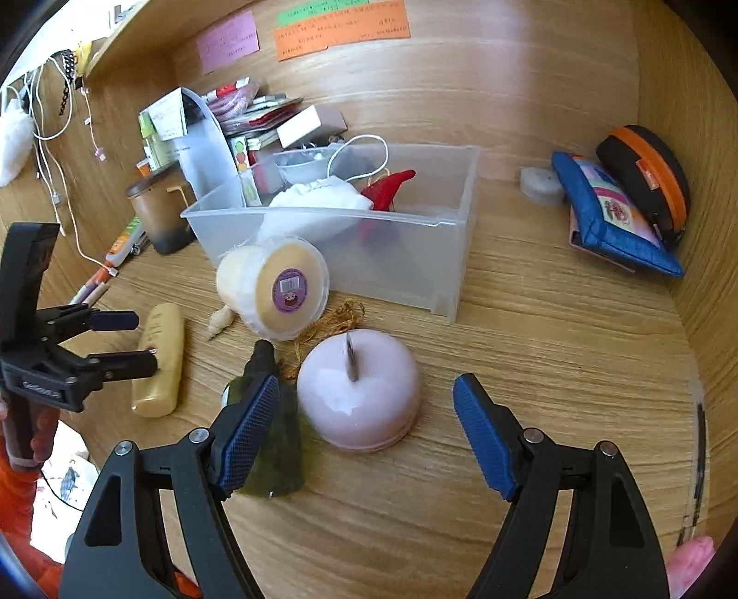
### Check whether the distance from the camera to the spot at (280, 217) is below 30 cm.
Yes.

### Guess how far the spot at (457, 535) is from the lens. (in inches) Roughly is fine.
Looking through the camera, the spot at (457, 535) is about 4 in away.

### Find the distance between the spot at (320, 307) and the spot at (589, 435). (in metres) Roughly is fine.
As the crow flies, the spot at (320, 307) to the spot at (589, 435) is 0.20 m.

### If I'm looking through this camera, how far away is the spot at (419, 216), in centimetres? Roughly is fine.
The distance between the lens and the spot at (419, 216) is 15 cm.

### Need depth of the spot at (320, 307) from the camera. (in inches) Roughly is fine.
Relative to the camera, the spot at (320, 307) sits at a depth of 8 in.

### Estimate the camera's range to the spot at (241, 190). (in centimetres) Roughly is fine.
Along the camera's viewing axis, the spot at (241, 190) is 29 cm out.

